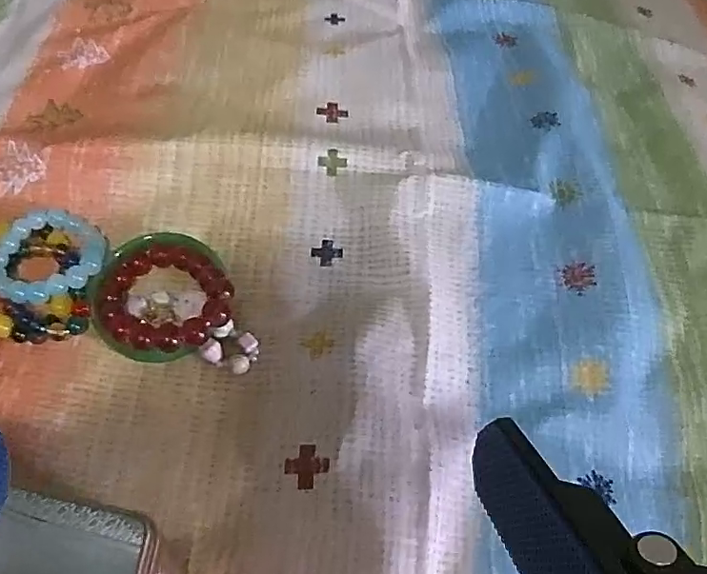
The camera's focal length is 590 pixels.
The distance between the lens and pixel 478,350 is 285 mm.
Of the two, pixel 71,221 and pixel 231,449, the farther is pixel 71,221.
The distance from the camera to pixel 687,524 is 242 mm.
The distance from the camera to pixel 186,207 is 315 mm.
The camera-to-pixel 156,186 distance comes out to 318 mm.
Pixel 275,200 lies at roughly 320 mm from the camera.
